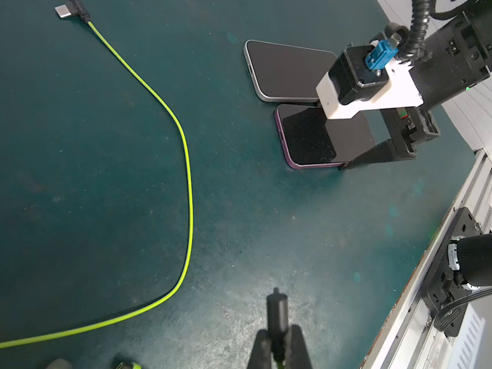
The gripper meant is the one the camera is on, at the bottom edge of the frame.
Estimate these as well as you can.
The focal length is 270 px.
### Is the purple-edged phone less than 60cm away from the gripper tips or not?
yes

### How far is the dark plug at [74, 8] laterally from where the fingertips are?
16.0cm left

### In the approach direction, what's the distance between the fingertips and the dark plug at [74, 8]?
about 19.4cm

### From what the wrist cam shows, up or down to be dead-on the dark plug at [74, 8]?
up

